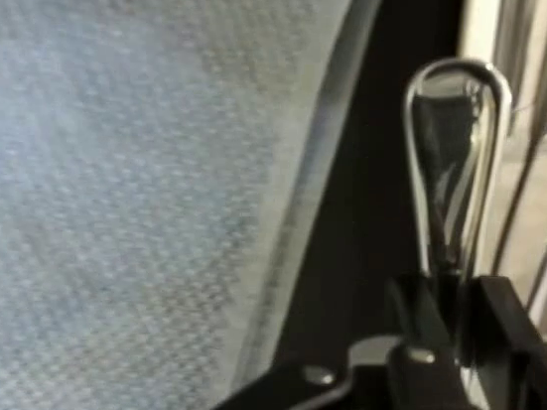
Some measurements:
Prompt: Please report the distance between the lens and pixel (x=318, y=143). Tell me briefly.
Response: I'd say 9.2 inches.

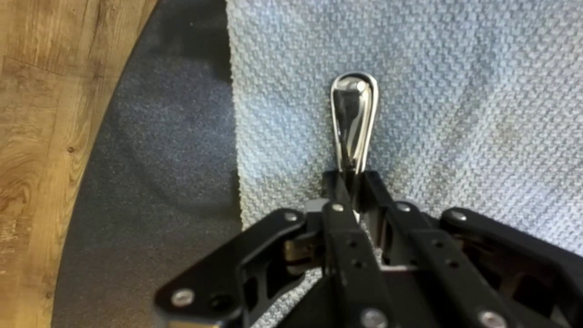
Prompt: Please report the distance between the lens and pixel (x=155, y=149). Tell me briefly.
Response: I'd say 7.0 inches.

